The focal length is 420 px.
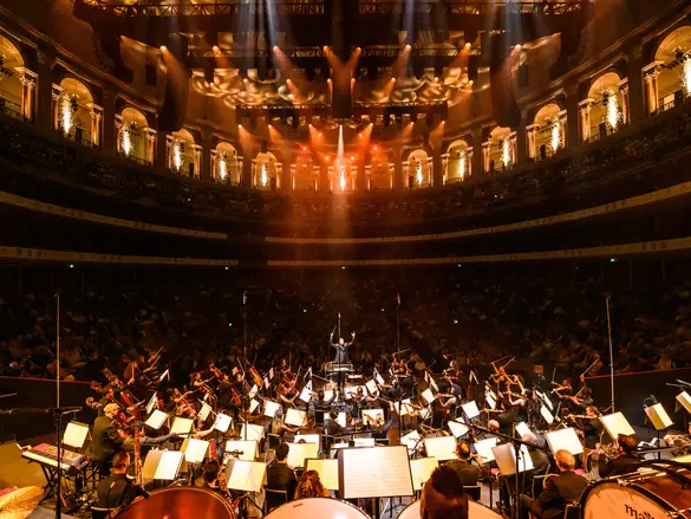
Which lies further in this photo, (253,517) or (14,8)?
(14,8)

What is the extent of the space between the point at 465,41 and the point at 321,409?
1292 cm

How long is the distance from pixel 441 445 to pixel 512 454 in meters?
1.14

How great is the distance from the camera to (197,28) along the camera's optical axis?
1357cm

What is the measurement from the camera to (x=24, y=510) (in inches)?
151

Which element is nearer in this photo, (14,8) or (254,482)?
(254,482)

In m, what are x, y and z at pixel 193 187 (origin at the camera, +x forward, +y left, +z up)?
(23.74, 8.55, 4.04)

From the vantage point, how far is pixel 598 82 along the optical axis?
18486 millimetres

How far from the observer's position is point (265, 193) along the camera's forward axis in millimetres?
27694

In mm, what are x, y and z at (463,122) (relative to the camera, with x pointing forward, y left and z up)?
(25971, -7270, 8432)

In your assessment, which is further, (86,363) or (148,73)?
(148,73)

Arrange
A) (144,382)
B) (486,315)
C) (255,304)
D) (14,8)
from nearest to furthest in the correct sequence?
(144,382) → (14,8) → (486,315) → (255,304)

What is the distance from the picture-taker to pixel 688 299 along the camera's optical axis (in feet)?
45.9

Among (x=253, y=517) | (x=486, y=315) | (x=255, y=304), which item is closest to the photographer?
(x=253, y=517)

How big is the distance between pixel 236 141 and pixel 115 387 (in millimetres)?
21176

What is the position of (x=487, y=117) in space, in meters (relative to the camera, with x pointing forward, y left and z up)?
(24.67, -8.29, 8.29)

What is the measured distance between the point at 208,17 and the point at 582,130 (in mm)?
16380

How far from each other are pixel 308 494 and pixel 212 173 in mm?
24556

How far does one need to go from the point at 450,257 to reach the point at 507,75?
13647 millimetres

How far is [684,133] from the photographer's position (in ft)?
42.1

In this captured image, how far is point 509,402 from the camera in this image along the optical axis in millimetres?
10062

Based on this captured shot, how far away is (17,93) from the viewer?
1580cm

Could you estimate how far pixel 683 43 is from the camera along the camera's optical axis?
48.8ft
